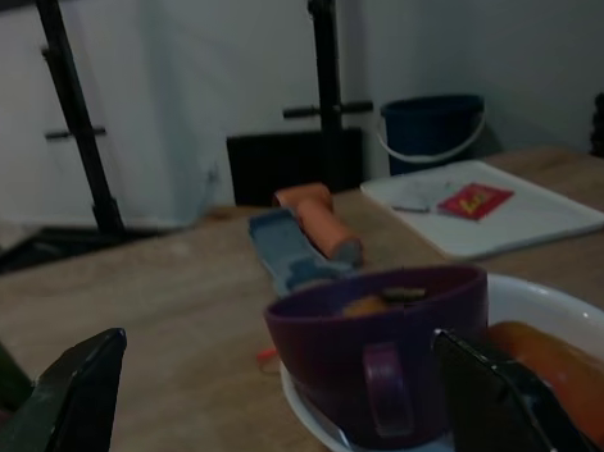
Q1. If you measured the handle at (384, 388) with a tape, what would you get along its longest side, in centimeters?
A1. 3 cm

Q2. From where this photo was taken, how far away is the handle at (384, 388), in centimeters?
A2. 17 cm

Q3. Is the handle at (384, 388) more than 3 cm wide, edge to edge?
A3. no

